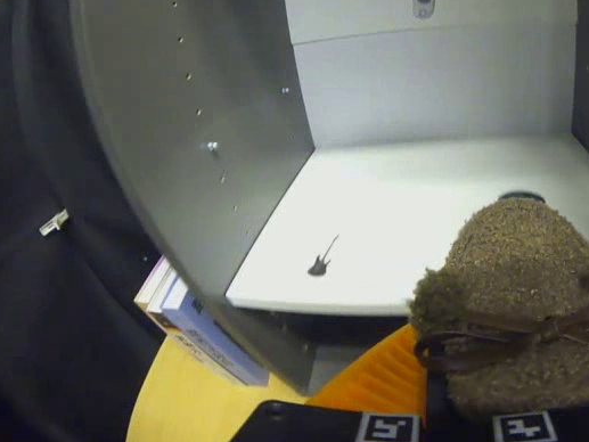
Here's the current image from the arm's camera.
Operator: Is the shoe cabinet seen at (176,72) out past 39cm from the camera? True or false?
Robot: False
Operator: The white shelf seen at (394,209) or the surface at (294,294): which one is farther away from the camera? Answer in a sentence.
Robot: Ranking the white shelf seen at (394,209) and the surface at (294,294) by depth, the farther comes out as the white shelf seen at (394,209).
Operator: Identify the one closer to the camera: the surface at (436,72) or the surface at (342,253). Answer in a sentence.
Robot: Weighing the surface at (436,72) against the surface at (342,253) for camera distance, the nearer is the surface at (342,253).
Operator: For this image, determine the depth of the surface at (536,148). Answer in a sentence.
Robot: The surface at (536,148) is at a depth of 35.4cm.
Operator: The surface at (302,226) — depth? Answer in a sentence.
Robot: The camera's distance to the surface at (302,226) comes out to 35.4cm.
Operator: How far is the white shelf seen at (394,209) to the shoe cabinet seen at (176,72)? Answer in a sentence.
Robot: The shoe cabinet seen at (176,72) lies at a distance from the white shelf seen at (394,209) of about 23.2cm.
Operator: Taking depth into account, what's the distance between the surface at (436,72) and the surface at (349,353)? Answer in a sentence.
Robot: Between the surface at (436,72) and the surface at (349,353), the distance is 39.8cm.
